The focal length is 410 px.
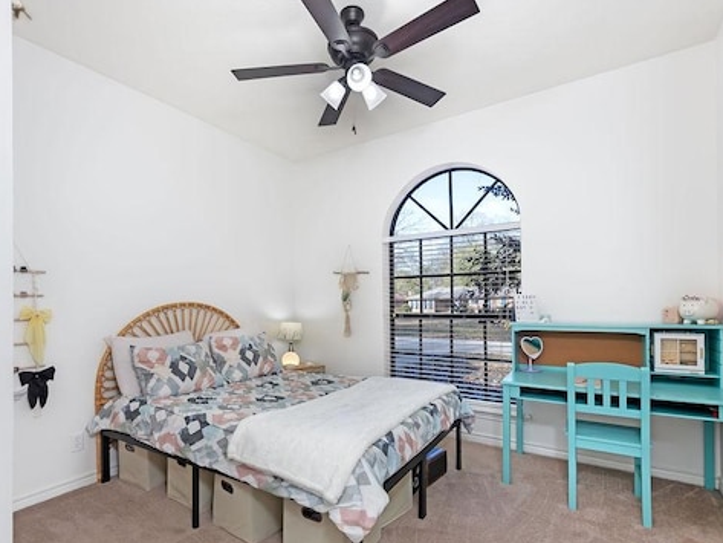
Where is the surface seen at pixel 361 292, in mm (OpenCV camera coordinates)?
(-15, 238, 4286)

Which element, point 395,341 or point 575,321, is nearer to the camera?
point 575,321

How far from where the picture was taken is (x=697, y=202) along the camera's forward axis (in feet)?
9.50

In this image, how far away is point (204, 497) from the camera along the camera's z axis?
7.52 feet

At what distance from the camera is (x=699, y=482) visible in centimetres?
275

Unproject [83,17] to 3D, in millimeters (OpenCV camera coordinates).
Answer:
(-1653, -1494, 2377)

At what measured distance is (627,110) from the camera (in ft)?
10.3

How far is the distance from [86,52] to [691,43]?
404 centimetres

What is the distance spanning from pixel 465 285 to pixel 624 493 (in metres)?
1.91

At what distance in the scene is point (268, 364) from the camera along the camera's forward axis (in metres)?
3.41

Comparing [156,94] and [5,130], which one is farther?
[156,94]

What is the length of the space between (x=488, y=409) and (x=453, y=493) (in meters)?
1.11

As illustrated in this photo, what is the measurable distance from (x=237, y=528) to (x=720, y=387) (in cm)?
293

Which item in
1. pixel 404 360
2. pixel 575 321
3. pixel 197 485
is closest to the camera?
pixel 197 485

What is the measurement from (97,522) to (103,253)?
5.82 feet

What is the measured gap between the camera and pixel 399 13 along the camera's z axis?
2466 millimetres

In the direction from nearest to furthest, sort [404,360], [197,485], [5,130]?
[5,130] → [197,485] → [404,360]

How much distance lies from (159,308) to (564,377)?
3.16 meters

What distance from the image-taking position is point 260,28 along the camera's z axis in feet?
8.31

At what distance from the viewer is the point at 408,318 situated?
13.6 feet

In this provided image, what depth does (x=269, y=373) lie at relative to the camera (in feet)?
11.2

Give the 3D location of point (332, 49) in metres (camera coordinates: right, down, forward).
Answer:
(-0.17, -1.24, 2.34)

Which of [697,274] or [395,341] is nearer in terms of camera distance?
[697,274]
